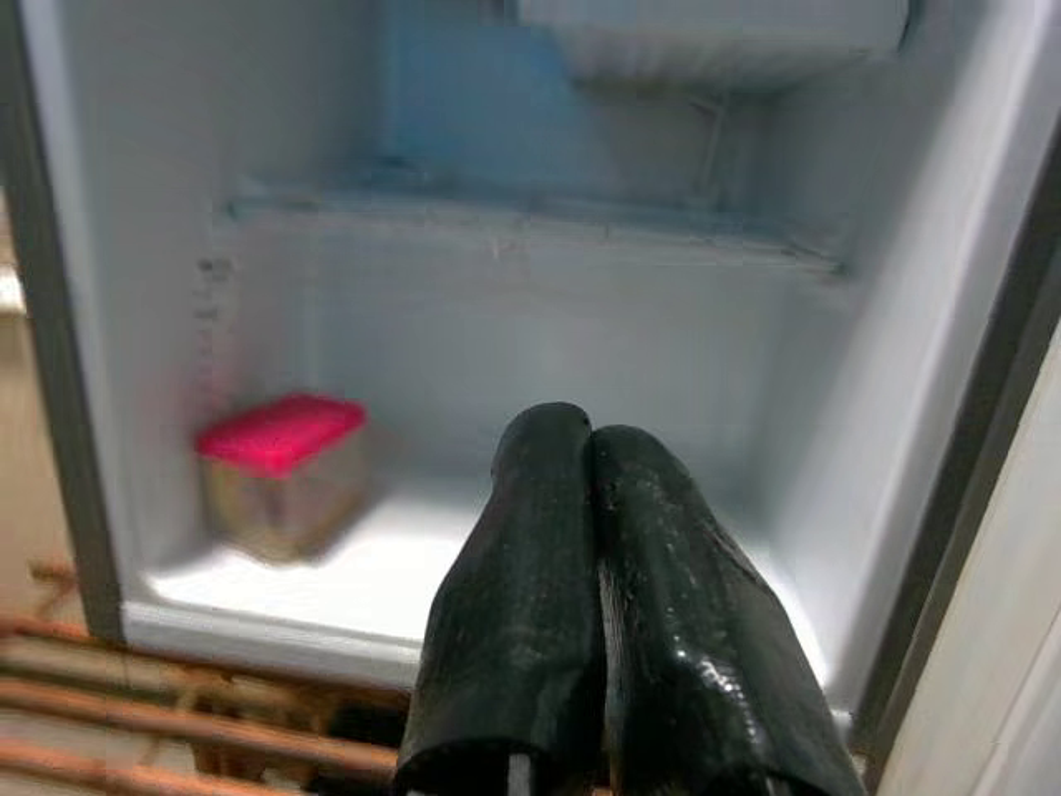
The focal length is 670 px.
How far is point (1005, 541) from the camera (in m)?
0.25
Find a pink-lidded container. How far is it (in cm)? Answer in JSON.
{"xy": [285, 465], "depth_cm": 34.4}
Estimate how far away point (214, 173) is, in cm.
32.2
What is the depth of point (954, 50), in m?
0.27
